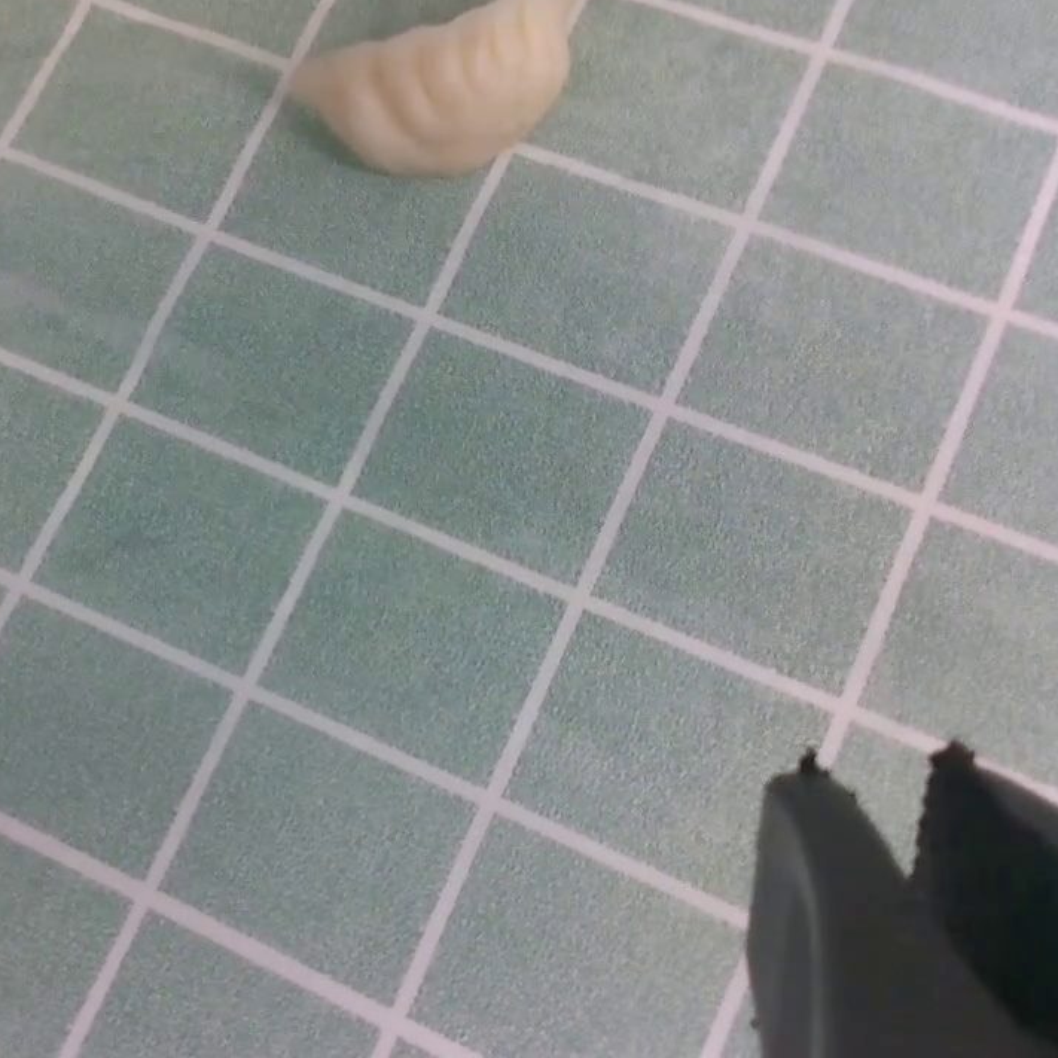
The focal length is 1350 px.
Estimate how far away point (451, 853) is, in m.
0.243
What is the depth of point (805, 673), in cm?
24.5
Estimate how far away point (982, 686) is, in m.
0.241
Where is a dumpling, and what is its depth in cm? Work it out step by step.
Location: (429, 95)
Opposite edges: (334, 135), (569, 49)
Span in pixels = sqrt((569 - 334)**2 + (135 - 49)**2) = 250 px
Actual span ~ 4.9 cm
Distance = focal length * actual span / span in pixels = 1350 * 4.9 / 250 = 26.5 cm
